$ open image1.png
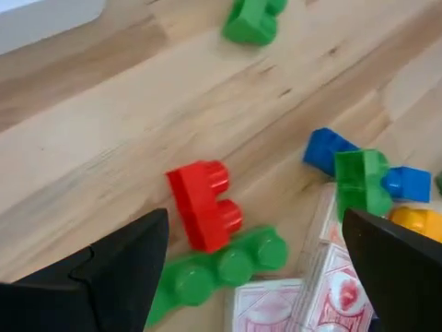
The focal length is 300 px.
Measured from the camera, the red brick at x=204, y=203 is 209 mm away.
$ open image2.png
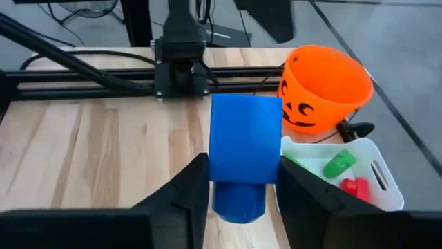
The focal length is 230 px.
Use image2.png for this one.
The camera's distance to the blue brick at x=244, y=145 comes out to 97 mm.
